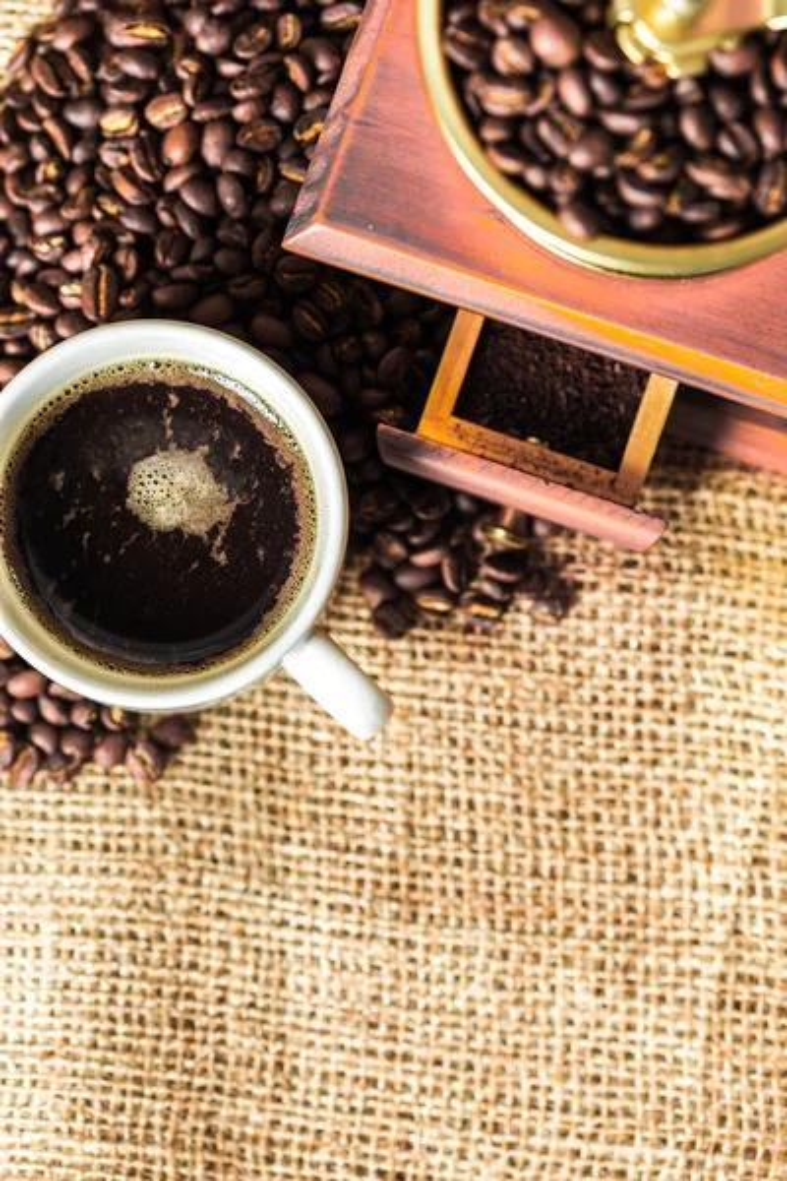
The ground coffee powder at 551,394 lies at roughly 0.49 m from the camera.
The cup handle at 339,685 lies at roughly 0.44 m from the camera.
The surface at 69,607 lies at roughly 0.46 m from the camera.
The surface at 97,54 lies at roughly 0.51 m from the camera.
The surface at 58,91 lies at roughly 0.51 m from the camera.
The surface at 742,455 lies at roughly 0.53 m from the camera.
